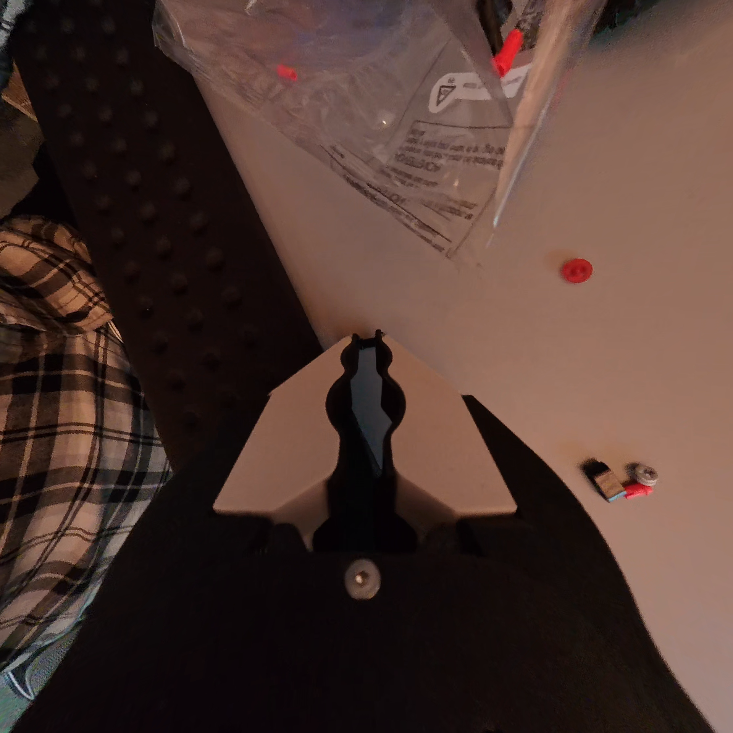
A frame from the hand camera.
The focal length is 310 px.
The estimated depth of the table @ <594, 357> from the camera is 5 in.
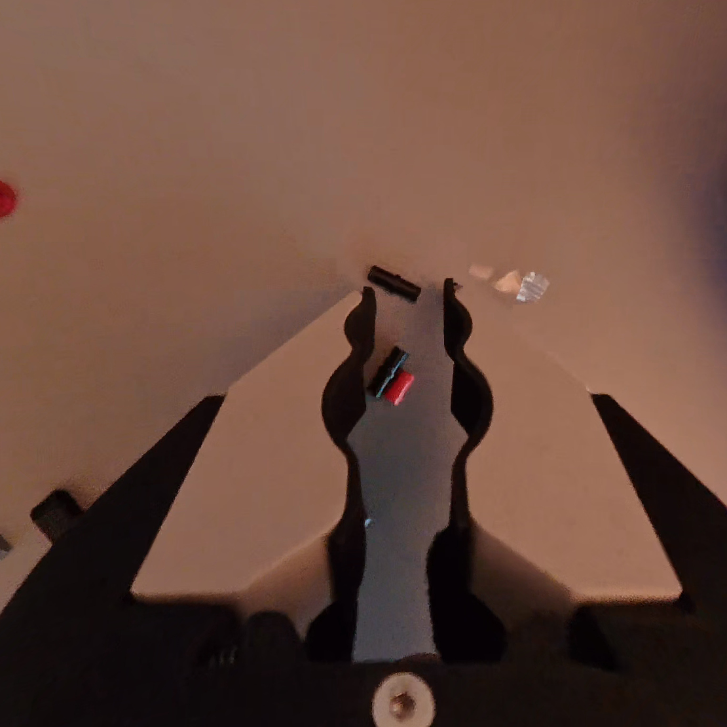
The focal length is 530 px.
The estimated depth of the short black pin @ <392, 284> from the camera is 6 in.
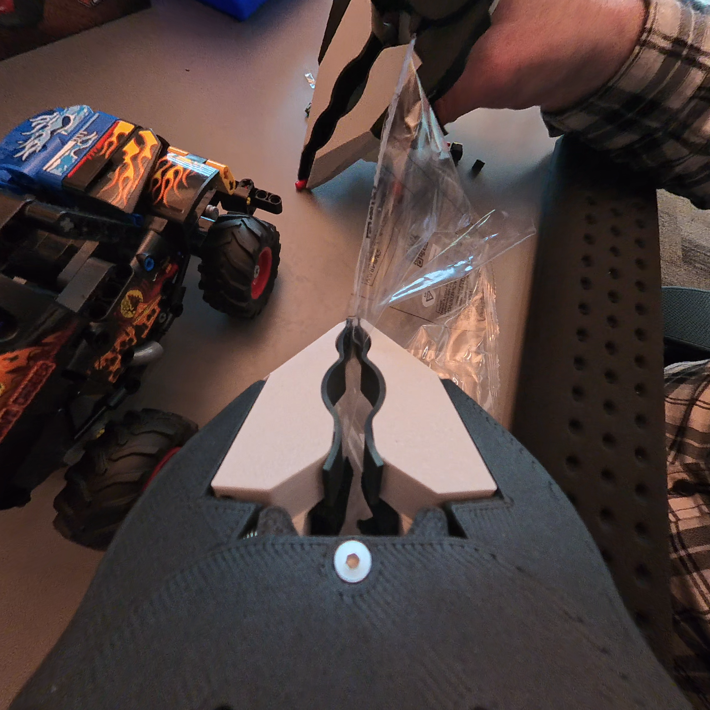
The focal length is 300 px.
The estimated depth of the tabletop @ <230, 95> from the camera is 10 in.
